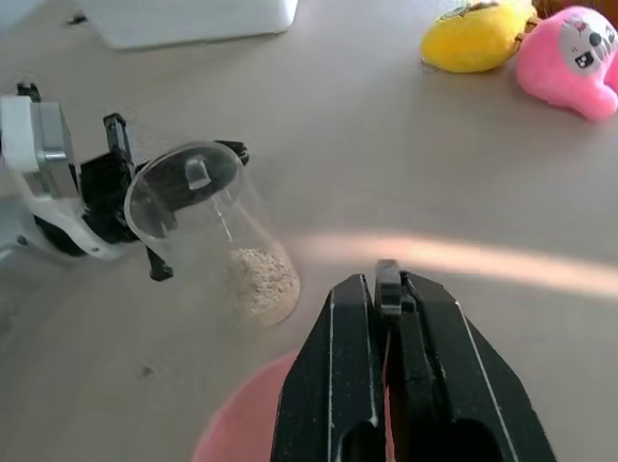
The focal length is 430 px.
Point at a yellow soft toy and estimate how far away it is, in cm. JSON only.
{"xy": [472, 37], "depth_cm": 37.9}
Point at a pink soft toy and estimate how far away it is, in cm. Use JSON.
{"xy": [576, 64], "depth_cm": 33.6}
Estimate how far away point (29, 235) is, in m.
0.293
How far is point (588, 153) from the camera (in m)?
0.336
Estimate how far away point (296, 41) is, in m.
0.488
